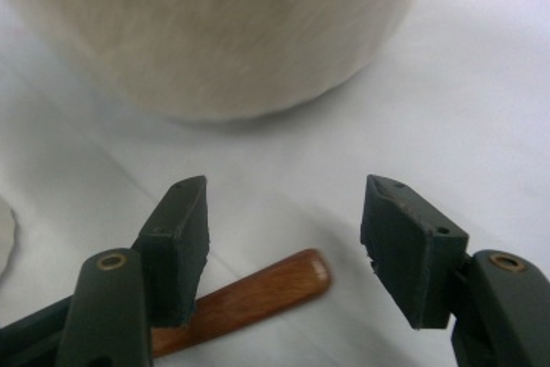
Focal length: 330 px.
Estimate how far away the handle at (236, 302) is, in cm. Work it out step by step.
True span ≈ 1.4 cm
Opposite edges: (229, 286), (247, 325)
Span in pixels = √((247 − 229)² + (325 − 286)²) = 43 px
Depth = focal length × true span / span in pixels = 330 × 1.4 / 43 = 10.7 cm
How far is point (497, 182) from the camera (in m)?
0.13
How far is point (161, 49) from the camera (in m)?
0.09
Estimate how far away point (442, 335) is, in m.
0.11
